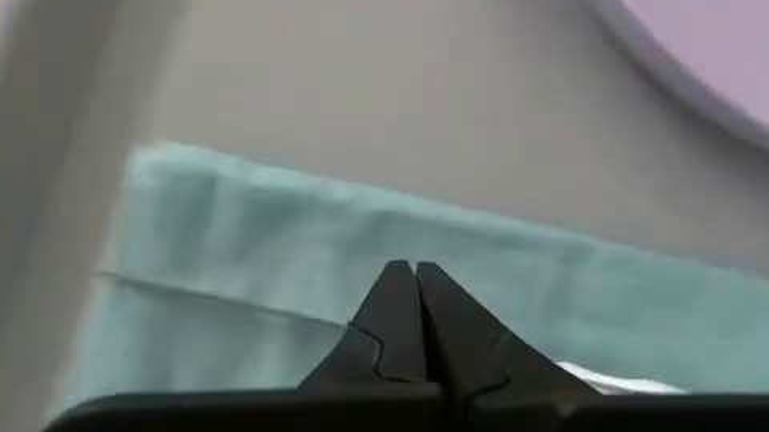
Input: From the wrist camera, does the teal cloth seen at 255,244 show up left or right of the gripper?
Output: Left.
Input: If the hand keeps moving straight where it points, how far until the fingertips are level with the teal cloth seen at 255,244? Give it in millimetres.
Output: 30 millimetres.
